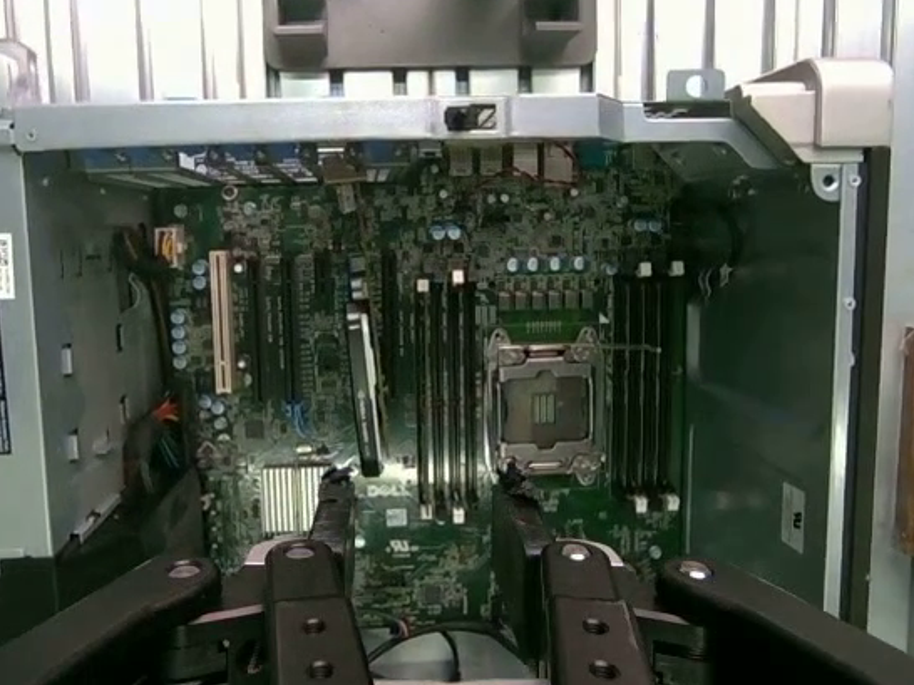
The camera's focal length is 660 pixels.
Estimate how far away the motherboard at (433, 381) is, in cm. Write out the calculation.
Actual size ~ 30.3 cm
Edge pixels: (196, 402), (678, 360)
Apparent size = sqrt((678 - 196)**2 + (402 - 360)**2) = 484 px
Depth = focal length * actual size / apparent size = 660 * 30.3 / 484 = 41.3 cm
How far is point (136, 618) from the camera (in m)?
0.085
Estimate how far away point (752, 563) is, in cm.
34.8
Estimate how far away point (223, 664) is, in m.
0.092
